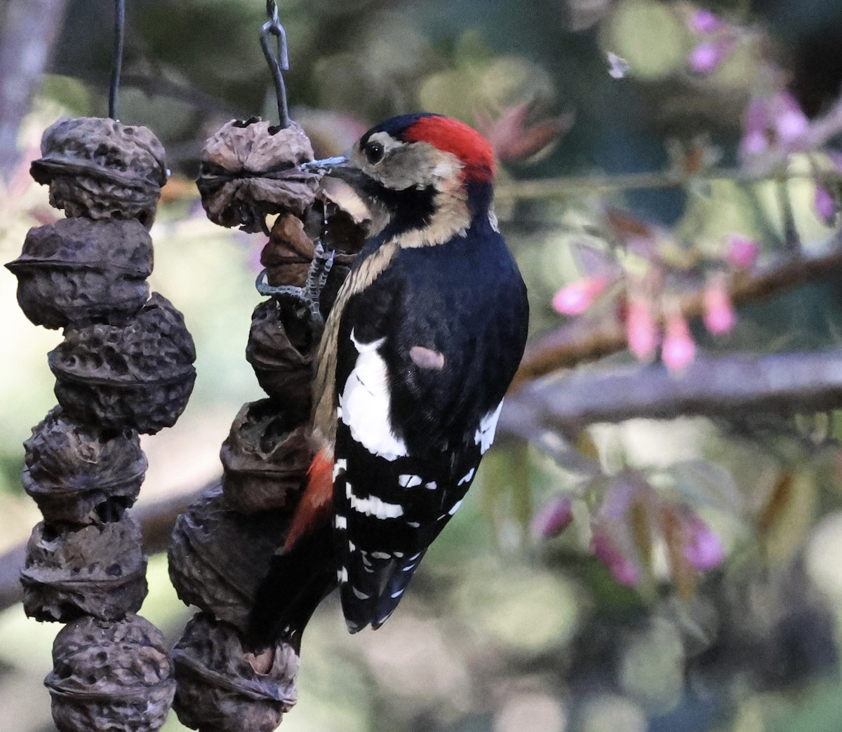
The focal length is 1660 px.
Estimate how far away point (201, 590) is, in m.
0.431
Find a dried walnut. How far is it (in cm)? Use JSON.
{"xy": [127, 370], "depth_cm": 40.8}
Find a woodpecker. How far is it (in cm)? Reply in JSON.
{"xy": [412, 357], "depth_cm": 44.4}
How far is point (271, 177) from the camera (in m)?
0.424
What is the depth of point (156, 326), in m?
0.415
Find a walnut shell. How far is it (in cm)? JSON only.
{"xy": [222, 555], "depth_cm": 43.2}
